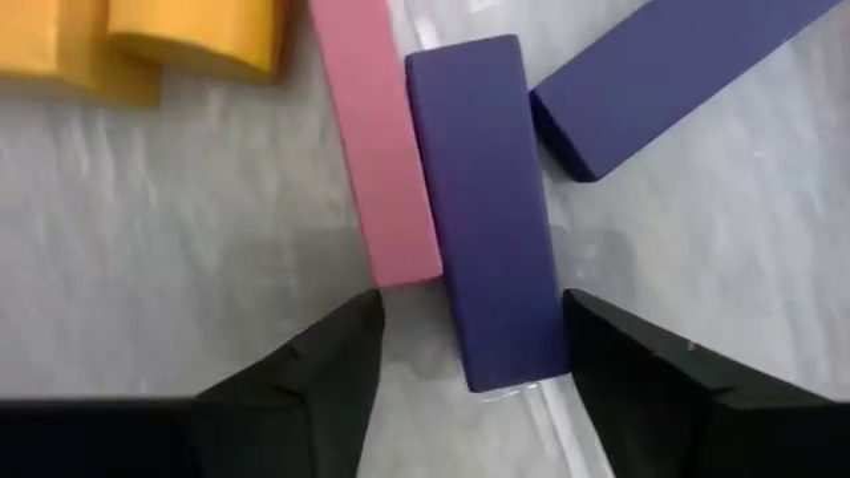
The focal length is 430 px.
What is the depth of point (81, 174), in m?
0.10
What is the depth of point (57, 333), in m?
0.10
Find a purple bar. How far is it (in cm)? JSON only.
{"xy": [480, 199], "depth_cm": 8.9}
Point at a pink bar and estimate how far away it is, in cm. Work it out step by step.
Pixel: (379, 146)
Opposite edges: (343, 146), (413, 130)
Apparent span = √((413 − 343)² + (146 − 130)²) = 72 px
Actual span ≈ 1.4 cm
Depth = focal length × actual span / apparent span = 430 × 1.4 / 72 = 8.4 cm
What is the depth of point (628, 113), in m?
0.09
